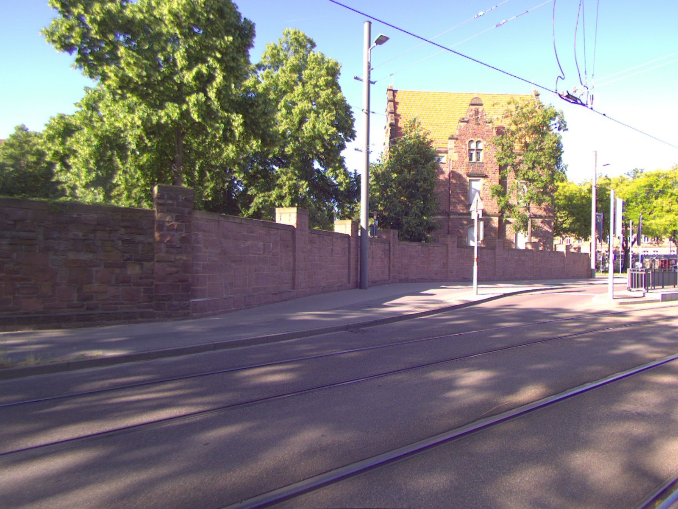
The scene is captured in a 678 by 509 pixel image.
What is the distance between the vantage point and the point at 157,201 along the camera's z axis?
355 inches

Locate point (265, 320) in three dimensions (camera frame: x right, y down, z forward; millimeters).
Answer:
(-1548, 1338, 8981)

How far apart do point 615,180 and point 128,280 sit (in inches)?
2469

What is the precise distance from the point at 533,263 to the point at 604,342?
24494 millimetres

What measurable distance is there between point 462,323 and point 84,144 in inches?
548

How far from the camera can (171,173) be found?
18.1m

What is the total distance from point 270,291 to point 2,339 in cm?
599

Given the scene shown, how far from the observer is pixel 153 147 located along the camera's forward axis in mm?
17825

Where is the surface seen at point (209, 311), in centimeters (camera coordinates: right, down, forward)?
(-294, 125, 979)

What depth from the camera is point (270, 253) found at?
12079mm

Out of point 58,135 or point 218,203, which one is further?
point 218,203

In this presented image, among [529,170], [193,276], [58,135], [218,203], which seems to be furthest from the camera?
[218,203]

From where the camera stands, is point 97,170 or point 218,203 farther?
point 218,203

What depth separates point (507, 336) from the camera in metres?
8.04

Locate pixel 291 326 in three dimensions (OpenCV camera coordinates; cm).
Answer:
(-93, 139, 837)

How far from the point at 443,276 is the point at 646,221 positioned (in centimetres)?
3649

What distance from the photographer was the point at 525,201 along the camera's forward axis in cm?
3770

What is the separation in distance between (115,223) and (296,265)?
18.0 ft

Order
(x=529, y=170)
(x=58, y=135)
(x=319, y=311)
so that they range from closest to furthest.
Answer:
(x=319, y=311)
(x=58, y=135)
(x=529, y=170)

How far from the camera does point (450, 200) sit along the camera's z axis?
42697 millimetres

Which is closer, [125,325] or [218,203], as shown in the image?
[125,325]

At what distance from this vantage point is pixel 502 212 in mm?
39425

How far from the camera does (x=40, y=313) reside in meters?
8.12
